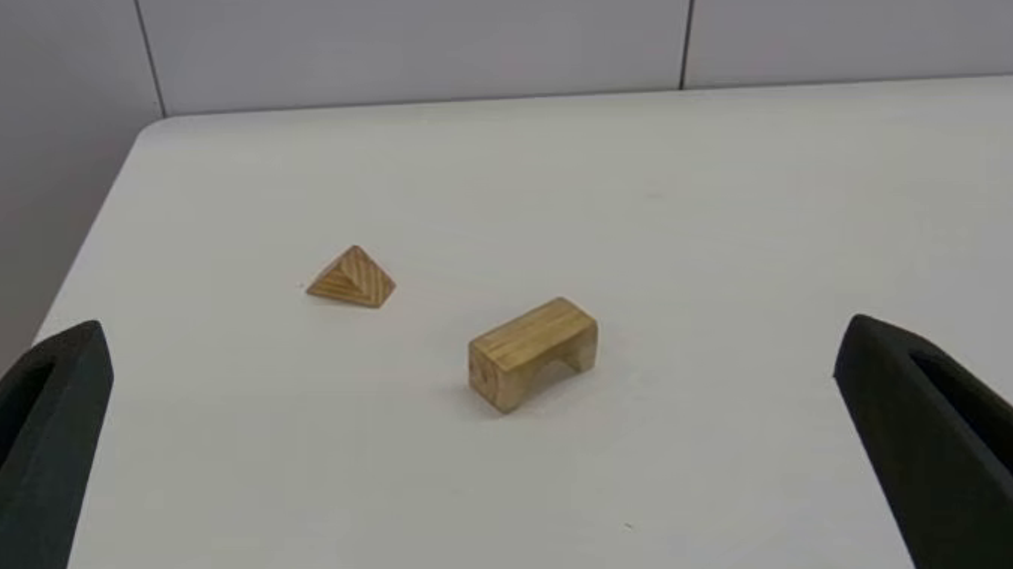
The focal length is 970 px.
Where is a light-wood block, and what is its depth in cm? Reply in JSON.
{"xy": [546, 337], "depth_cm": 47.6}
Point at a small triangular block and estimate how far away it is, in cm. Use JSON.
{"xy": [352, 282], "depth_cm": 55.1}
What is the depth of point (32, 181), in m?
0.805
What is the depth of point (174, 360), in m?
0.522
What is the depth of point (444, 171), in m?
0.655
